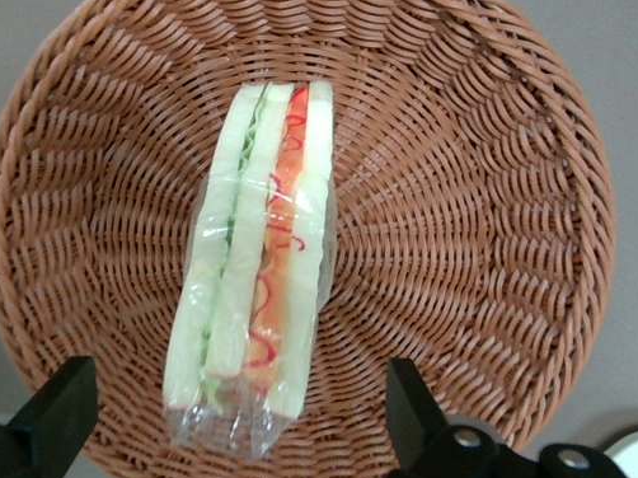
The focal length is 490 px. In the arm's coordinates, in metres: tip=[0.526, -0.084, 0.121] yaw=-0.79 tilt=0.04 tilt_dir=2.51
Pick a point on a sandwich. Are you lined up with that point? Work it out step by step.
Sandwich: pixel (253, 276)
Going straight down, the gripper lands at: (245, 365)
Error right in the image ≈ 0.001 m
Error up in the image ≈ 0.025 m
Image right, in the arm's axes = (cos(yaw), sin(yaw)) = (cos(-0.79), sin(-0.79)) = (0.704, -0.710)
Image up, in the arm's axes = (-sin(yaw), cos(yaw)) = (0.710, 0.704)
Move = error right × image right + error up × image up = 0.001 × (0.704, -0.710) + 0.025 × (0.710, 0.704) = (0.018, 0.017) m
Target = tip + move = (0.526, -0.084) + (0.018, 0.017) = (0.544, -0.067) m
Length of the move = √(0.018² + 0.017²) = 0.025 m
Lined up (within 0.02 m)? 0.025 ≥ 0.02, so no
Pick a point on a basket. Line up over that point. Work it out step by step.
Basket: pixel (482, 149)
Going straight down, the gripper lands at: (245, 365)
Error right in the image ≈ 0.112 m
Error up in the image ≈ 0.065 m
Image right, in the arm's axes = (cos(yaw), sin(yaw)) = (cos(-0.79), sin(-0.79)) = (0.704, -0.710)
Image up, in the arm's axes = (-sin(yaw), cos(yaw)) = (0.710, 0.704)
Move = error right × image right + error up × image up = 0.112 × (0.704, -0.710) + 0.065 × (0.710, 0.704) = (0.125, -0.034) m
Target = tip + move = (0.526, -0.084) + (0.125, -0.034) = (0.651, -0.118) m
Length of the move = √(0.125² + (-0.034)²) = 0.130 m
Lined up before moving (within 0.02 m)? 0.130 ≥ 0.02, so no
